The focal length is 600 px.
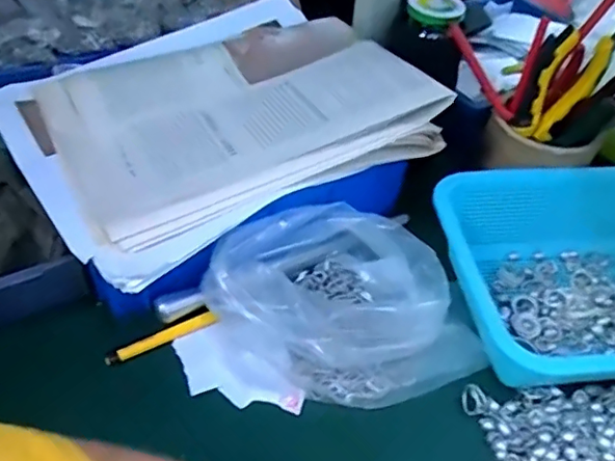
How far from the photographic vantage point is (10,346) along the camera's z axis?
1.481ft

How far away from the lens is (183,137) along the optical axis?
446 millimetres

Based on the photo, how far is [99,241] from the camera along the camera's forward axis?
0.39 meters

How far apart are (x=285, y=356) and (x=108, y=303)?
0.15 m

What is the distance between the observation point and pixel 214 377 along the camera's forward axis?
435 mm

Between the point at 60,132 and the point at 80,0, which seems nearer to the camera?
the point at 60,132

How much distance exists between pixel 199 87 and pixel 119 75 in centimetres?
7.4

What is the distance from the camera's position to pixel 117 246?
38.6 cm

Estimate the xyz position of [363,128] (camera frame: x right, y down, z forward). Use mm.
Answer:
(42, -77, 452)

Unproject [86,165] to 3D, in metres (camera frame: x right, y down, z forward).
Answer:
(-0.166, -0.049, 0.451)

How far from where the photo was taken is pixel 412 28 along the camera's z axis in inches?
21.04

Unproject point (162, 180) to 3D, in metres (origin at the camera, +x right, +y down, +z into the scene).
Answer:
(-0.101, -0.035, 0.418)

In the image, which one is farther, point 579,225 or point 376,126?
point 579,225

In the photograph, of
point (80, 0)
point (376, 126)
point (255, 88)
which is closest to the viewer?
point (376, 126)

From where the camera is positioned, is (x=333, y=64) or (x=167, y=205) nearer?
(x=167, y=205)

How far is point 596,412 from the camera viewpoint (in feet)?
1.39

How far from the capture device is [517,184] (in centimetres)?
52.5

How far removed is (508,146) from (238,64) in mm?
250

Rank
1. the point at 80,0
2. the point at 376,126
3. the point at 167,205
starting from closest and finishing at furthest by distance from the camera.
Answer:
the point at 167,205 < the point at 376,126 < the point at 80,0

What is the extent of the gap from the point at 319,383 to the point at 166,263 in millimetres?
143

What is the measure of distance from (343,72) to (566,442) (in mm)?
326

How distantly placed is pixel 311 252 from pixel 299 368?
0.10m

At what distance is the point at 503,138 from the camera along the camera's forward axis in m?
0.53
